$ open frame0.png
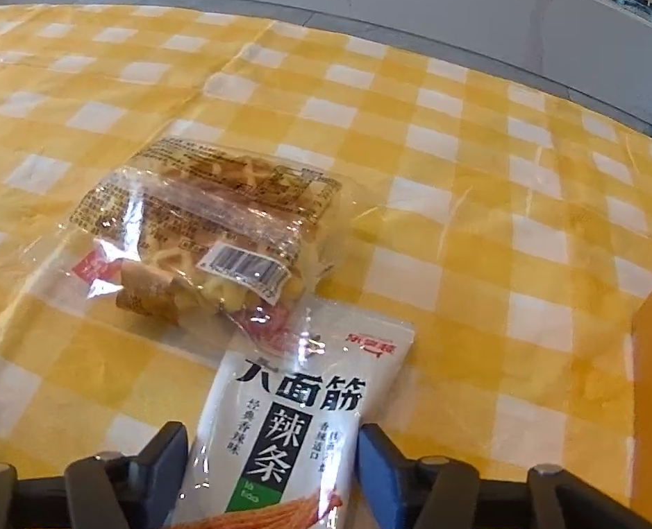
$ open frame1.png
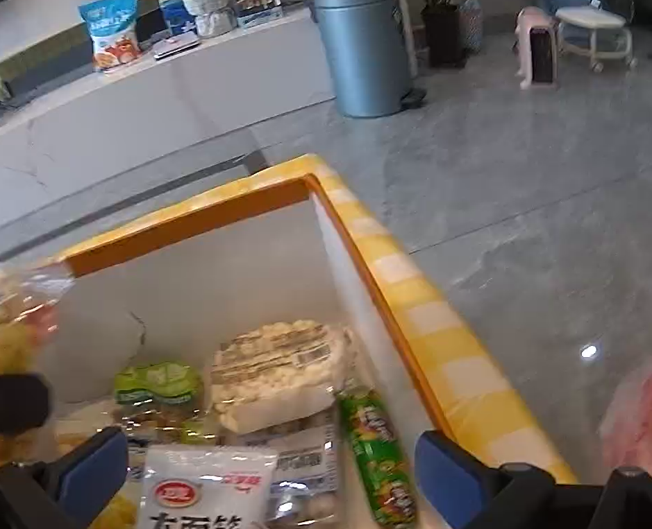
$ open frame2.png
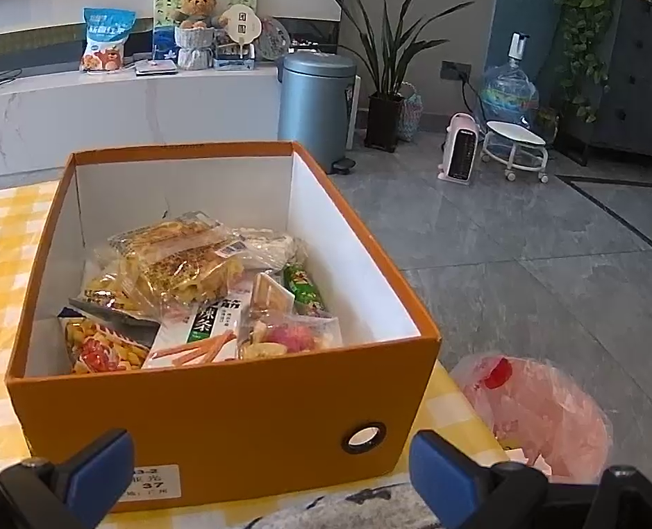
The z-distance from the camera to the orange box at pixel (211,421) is 24 centimetres.
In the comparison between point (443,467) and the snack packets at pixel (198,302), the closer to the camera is point (443,467).
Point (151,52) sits 179 centimetres from the camera.
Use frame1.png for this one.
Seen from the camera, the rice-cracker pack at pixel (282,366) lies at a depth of 27 centimetres.
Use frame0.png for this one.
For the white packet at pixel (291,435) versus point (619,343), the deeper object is point (619,343).
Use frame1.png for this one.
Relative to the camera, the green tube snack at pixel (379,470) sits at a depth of 23 centimetres.
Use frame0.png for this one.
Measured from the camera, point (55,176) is 24 centimetres away.
